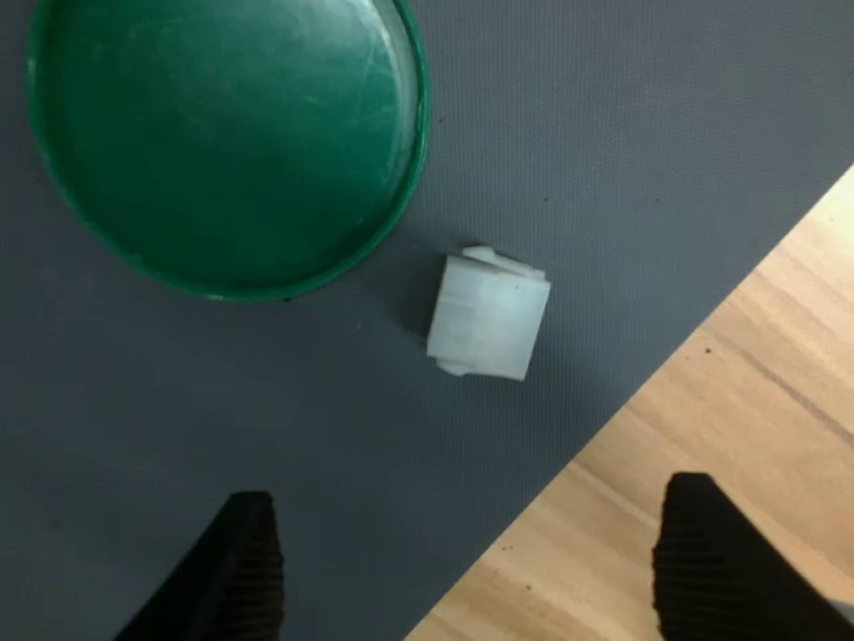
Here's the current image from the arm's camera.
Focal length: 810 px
Question: Between the claim that the green lid is further left than the white terminal and the claim that the white terminal is further left than the green lid, which is correct, the second claim or the first claim?
Answer: the first claim

Question: Of right or left, which half of the picture lacks the green lid?
Answer: right

